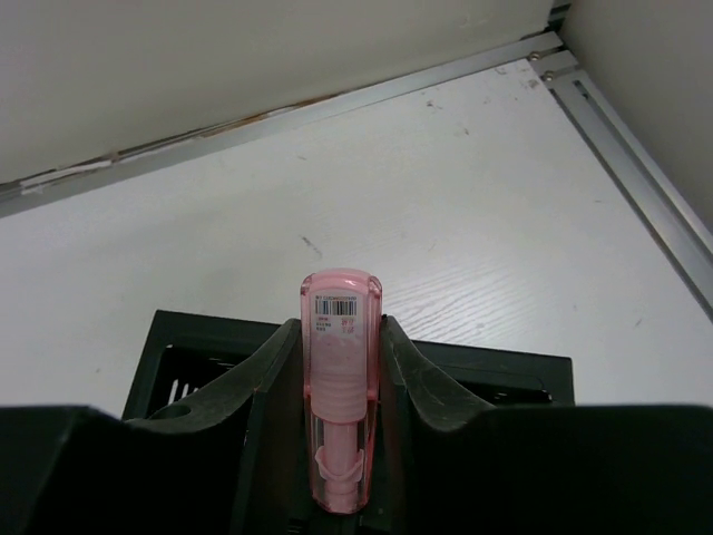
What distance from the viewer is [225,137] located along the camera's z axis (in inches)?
16.07

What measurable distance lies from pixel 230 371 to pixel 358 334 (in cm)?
5.4

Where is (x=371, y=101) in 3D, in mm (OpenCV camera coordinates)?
(12, -161, 420)

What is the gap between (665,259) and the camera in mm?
342

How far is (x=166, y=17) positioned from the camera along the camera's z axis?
1.062 feet

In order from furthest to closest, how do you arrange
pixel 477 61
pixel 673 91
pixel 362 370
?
1. pixel 477 61
2. pixel 673 91
3. pixel 362 370

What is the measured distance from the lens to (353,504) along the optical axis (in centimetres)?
15.0

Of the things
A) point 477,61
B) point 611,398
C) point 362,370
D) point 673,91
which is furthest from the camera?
point 477,61

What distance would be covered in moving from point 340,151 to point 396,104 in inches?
2.92

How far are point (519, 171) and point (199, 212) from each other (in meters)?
0.276

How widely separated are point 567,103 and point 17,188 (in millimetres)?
515

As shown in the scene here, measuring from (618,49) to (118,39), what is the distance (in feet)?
1.418

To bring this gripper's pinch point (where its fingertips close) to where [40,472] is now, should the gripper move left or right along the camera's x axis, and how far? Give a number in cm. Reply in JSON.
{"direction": "left", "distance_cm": 1.7}

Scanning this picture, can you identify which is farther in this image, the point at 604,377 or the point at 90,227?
the point at 90,227

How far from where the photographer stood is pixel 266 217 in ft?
1.211

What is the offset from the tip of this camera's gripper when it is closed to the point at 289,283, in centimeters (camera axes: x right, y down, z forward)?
(-4.9, -0.9, 19.5)

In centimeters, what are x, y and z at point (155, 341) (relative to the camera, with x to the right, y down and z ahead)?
(-9.0, 3.1, 19.5)

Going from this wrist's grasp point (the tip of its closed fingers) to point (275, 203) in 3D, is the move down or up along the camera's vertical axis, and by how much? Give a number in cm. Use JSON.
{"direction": "up", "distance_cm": 7.6}

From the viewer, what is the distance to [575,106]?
415mm

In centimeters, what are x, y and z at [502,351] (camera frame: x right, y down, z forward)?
(6.2, 3.5, 18.8)

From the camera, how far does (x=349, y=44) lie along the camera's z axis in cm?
39.7

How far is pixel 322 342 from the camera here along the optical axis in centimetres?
14.4

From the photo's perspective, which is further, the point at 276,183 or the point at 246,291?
the point at 276,183

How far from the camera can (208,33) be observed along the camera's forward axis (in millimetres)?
345

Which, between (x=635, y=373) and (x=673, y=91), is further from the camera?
(x=673, y=91)

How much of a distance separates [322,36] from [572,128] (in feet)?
0.779

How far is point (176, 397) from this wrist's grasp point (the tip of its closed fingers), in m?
0.095
